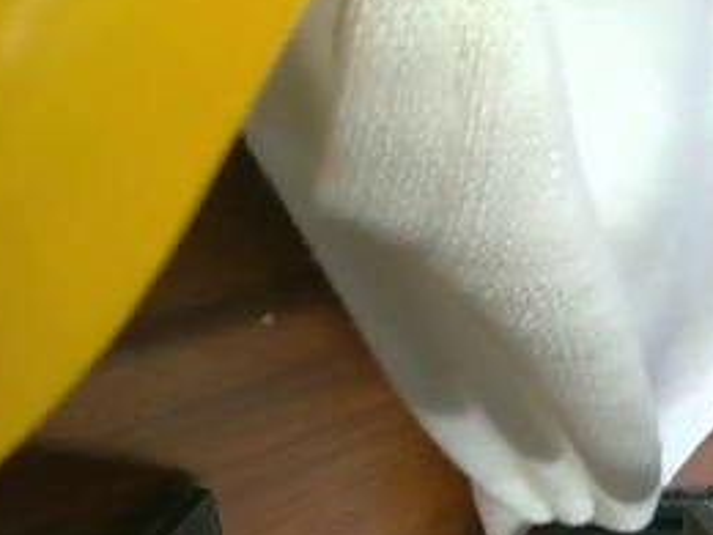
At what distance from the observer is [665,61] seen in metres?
0.172

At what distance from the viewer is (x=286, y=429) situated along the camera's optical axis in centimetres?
15.8

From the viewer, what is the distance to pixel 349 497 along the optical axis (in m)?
0.181

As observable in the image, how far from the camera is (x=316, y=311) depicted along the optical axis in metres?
0.148

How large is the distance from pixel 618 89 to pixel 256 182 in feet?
0.224

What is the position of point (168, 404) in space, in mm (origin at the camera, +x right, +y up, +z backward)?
(-23, -17, -137)

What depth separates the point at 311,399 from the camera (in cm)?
15.8

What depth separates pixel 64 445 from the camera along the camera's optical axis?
0.422ft

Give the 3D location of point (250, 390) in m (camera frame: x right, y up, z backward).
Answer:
(-0.014, -0.017, -0.147)

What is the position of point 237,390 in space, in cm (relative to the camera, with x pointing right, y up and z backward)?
(-1.6, -1.7, -14.5)

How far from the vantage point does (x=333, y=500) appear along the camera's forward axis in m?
0.178

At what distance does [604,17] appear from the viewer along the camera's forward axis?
6.10 inches

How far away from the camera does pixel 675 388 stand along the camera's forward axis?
0.812 feet
